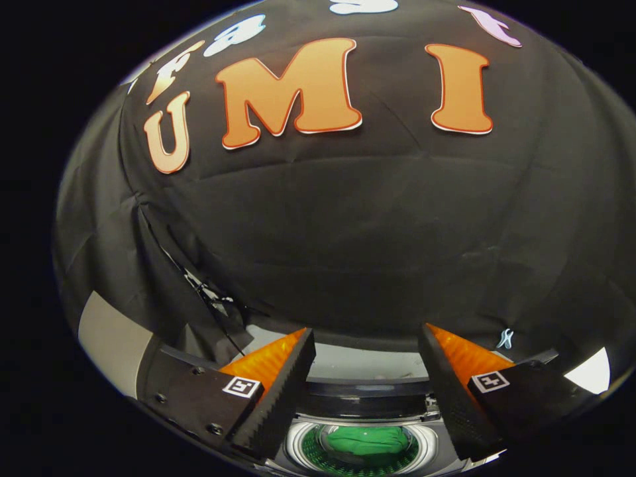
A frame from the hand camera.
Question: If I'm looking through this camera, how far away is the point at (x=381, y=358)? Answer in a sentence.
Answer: I'd say 81 centimetres.

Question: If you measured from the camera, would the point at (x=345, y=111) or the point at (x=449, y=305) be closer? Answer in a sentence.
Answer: The point at (x=345, y=111) is the nearer one.

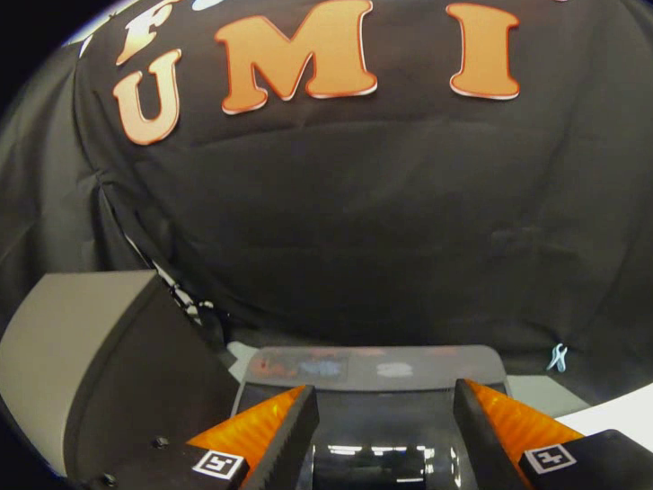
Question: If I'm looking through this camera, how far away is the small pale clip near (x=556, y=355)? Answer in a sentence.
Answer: I'd say 74 centimetres.

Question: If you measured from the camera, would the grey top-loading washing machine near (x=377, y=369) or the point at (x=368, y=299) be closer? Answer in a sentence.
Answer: The grey top-loading washing machine near (x=377, y=369) is the nearer one.

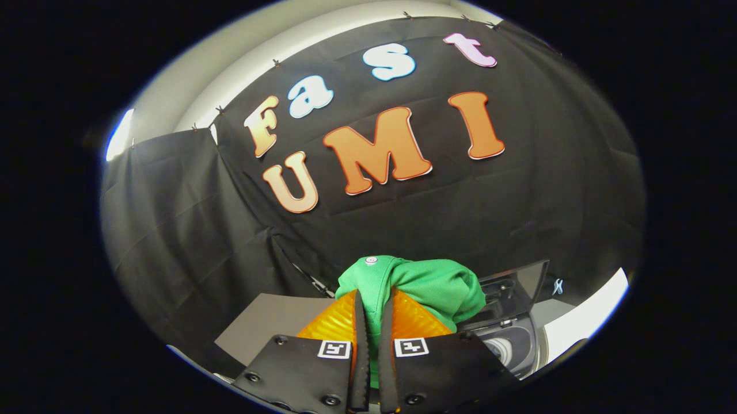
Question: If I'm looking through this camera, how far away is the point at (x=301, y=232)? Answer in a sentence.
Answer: I'd say 96 centimetres.

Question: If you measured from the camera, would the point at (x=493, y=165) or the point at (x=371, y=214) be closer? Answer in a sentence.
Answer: The point at (x=493, y=165) is the nearer one.

